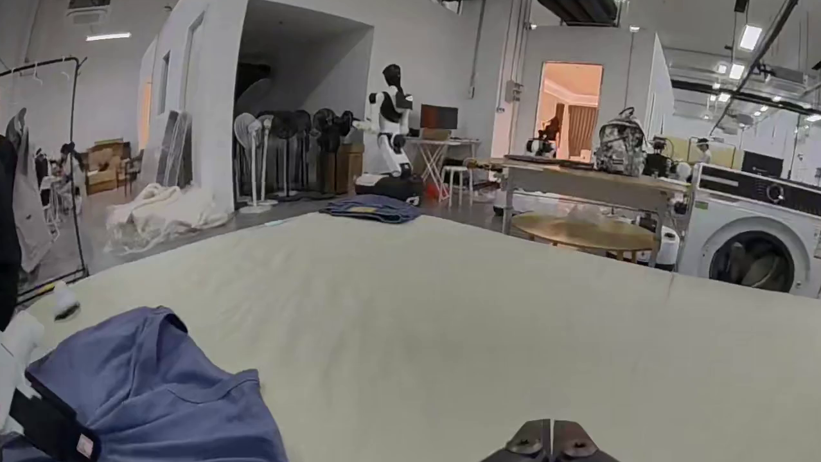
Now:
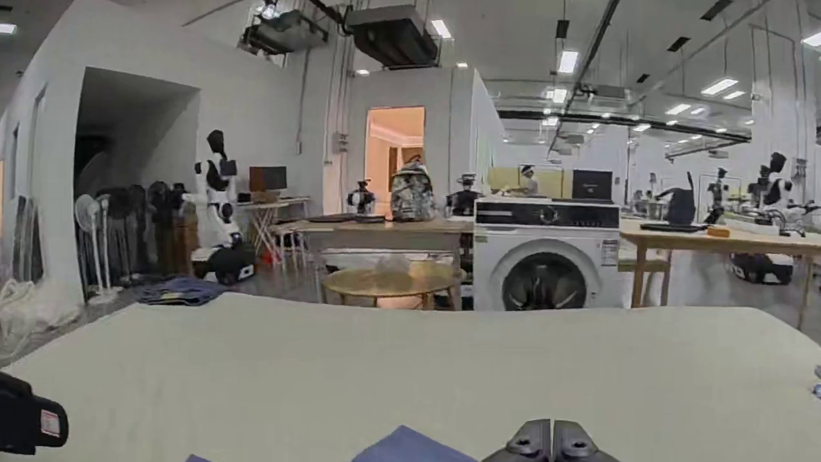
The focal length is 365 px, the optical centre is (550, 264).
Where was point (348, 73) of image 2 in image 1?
[524, 25]
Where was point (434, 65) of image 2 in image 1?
[613, 25]
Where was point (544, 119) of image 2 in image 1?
[713, 94]
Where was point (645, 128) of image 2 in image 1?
[818, 119]
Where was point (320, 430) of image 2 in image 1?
[616, 393]
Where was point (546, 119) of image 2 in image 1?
[716, 94]
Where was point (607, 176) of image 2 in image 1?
[778, 163]
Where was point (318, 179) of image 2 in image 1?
[488, 124]
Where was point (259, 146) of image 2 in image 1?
[431, 86]
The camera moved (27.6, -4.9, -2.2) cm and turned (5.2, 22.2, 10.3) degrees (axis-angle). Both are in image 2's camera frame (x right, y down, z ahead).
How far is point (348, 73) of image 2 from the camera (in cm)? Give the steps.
In image 1: (524, 25)
Lens distortion: too large to triangulate
Estimated depth: about 541.9 cm
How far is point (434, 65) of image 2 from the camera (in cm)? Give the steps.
In image 1: (613, 25)
Lens distortion: too large to triangulate
Estimated depth: about 585.2 cm
